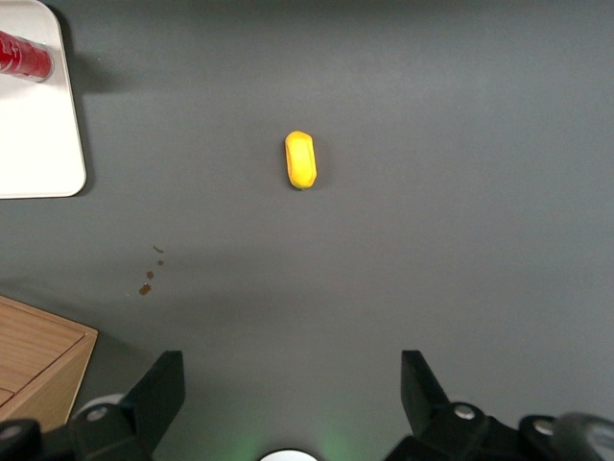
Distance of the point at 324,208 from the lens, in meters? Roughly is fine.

~0.59 m

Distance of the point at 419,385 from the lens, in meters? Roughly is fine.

~0.11 m

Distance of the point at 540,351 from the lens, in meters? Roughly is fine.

~0.67 m

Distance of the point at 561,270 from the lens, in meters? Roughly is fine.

~0.63 m

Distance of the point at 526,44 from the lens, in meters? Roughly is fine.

~0.54 m

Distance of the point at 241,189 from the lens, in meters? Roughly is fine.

~0.57 m

